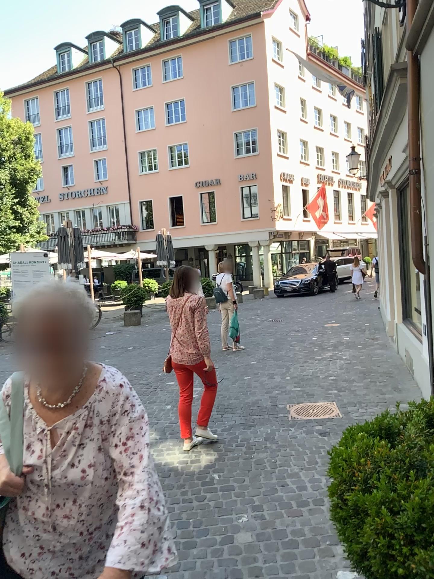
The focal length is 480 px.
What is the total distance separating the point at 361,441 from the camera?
1384 millimetres

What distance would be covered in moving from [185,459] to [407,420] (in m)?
2.87

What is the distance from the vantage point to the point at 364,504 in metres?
1.18

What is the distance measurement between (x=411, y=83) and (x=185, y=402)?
351cm

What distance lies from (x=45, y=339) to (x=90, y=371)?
0.19 metres

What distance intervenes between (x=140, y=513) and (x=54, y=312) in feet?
1.89

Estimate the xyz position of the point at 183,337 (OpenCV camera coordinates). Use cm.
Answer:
(-30, 42, 416)

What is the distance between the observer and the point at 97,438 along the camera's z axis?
1.30 metres

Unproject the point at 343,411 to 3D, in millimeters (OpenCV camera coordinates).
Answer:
(1218, 1199, 4676)

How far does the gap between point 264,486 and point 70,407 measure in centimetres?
240

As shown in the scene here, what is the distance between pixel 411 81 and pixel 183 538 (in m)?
4.15

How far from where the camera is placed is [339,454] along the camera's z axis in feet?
4.50

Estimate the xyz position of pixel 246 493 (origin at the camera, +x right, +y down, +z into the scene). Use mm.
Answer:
(194, 1396, 3283)

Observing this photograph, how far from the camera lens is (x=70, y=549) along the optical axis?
1.31 meters

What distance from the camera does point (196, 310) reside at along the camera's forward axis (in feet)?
13.7

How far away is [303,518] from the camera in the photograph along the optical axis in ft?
9.51

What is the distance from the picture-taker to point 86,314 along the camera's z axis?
1329mm

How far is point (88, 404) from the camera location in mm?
1324
